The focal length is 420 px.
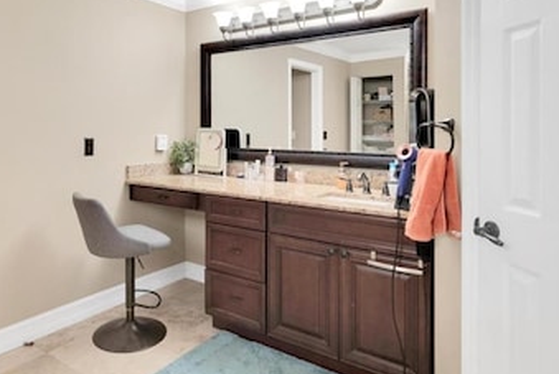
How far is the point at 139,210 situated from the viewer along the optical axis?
10.6 ft

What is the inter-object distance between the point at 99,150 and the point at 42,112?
19.9 inches

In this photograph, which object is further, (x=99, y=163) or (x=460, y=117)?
(x=99, y=163)

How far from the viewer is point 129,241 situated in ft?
7.82

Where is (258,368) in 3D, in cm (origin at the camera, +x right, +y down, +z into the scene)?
(-14, 93, 239)

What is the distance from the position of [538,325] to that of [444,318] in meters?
0.69

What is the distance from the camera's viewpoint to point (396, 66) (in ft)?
8.70

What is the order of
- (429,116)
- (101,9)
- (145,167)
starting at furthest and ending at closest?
1. (145,167)
2. (101,9)
3. (429,116)

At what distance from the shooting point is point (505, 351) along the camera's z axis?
54.9 inches

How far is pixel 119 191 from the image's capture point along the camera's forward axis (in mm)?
3038

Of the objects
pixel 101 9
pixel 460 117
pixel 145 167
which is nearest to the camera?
pixel 460 117

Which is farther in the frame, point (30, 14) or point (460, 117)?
point (30, 14)

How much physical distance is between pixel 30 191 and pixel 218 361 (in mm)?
1474

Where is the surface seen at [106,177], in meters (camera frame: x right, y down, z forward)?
(-1.25, -0.08, 2.91)

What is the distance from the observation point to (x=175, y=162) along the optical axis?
134 inches

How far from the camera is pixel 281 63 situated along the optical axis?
10.1 ft

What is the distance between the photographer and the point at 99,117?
2791mm

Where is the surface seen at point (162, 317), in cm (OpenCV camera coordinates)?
(-81, 86, 292)

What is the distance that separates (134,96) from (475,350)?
2.55 m

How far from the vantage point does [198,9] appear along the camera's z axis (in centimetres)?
334

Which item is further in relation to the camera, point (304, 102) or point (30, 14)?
point (304, 102)

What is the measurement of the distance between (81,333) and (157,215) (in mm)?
1054

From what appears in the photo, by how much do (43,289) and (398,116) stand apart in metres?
2.44
